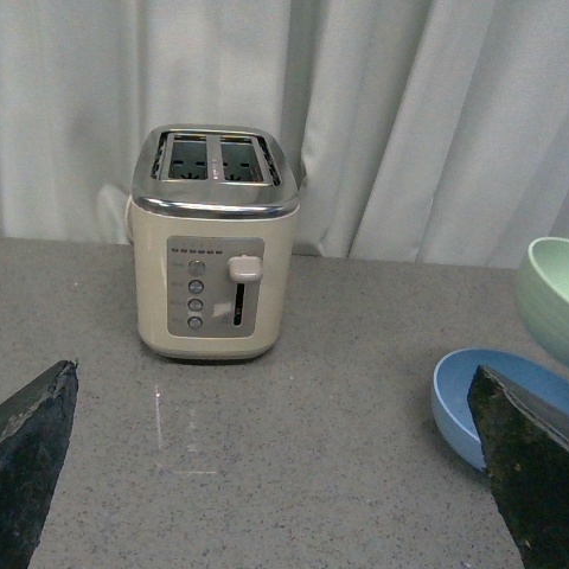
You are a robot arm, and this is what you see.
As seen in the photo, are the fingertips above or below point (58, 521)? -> Above.
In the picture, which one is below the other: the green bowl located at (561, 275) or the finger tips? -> The finger tips.
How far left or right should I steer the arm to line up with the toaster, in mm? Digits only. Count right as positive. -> -19
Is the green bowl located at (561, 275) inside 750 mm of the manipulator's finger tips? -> Yes.
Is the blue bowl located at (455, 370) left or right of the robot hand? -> right
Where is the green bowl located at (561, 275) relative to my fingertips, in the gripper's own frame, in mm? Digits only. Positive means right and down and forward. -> [289, 129, 288]
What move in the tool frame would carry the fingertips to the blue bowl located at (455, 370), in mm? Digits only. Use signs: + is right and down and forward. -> [210, 223, 272]
